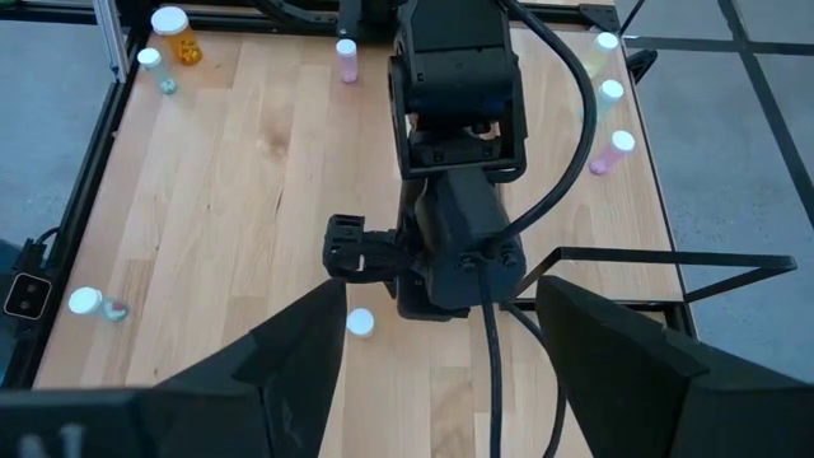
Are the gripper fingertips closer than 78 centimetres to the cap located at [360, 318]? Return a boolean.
true
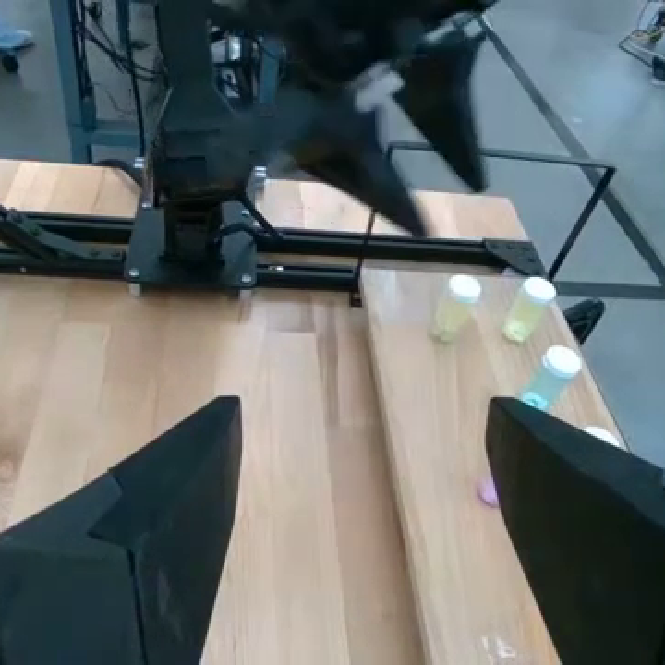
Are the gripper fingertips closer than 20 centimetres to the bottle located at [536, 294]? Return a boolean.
false
